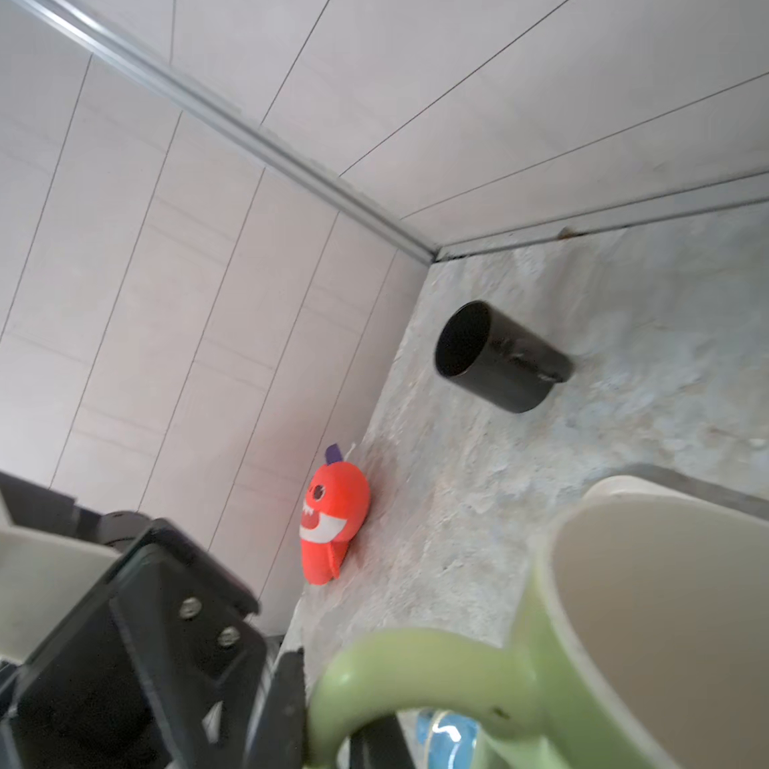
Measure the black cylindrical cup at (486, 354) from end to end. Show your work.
True span ~ 12.8 cm
Edges: (443, 326), (548, 394)
Span in the image = sqrt((548 - 443)**2 + (394 - 326)**2) = 125 px
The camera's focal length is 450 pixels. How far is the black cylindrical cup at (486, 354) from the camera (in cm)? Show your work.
Distance from the camera = focal length * true span / span in the image = 450 * 12.8 / 125 = 46.1 cm
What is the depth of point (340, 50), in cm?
45.5
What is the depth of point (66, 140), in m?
0.62
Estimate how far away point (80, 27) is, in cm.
59.5
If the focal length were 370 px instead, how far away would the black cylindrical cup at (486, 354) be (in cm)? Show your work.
Distance from the camera = focal length * true span / span in the image = 370 * 12.8 / 125 = 37.9 cm
